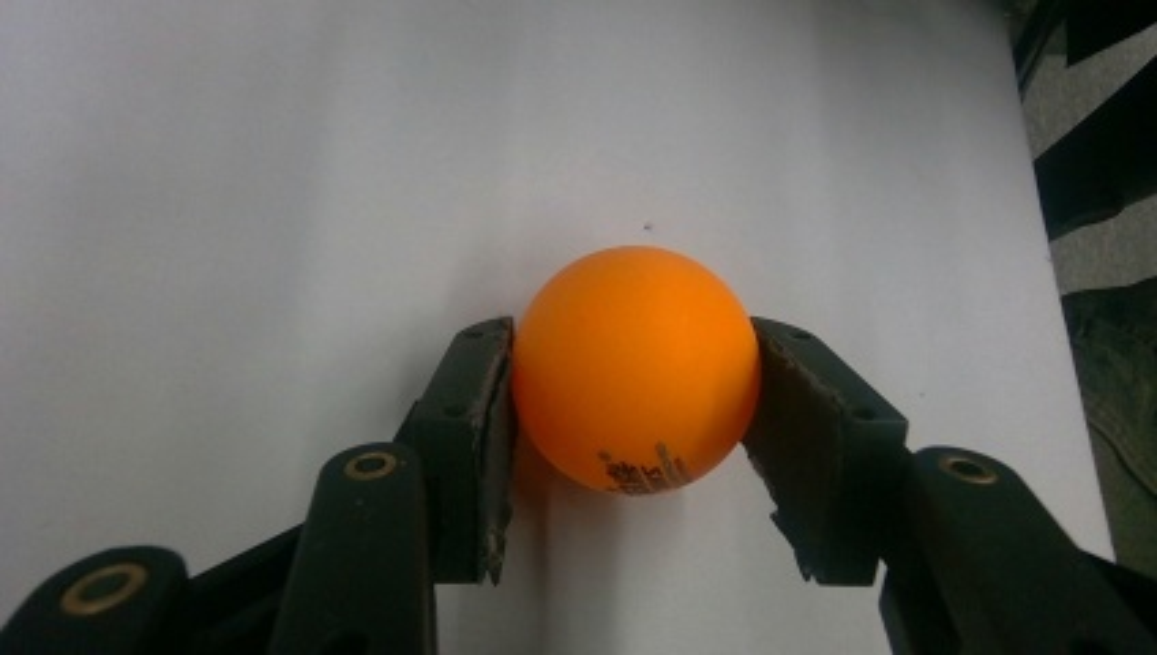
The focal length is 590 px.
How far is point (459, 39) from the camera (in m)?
0.132
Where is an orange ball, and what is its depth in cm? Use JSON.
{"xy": [637, 350], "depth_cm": 7.1}
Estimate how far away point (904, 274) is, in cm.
15.1
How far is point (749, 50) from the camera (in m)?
0.154
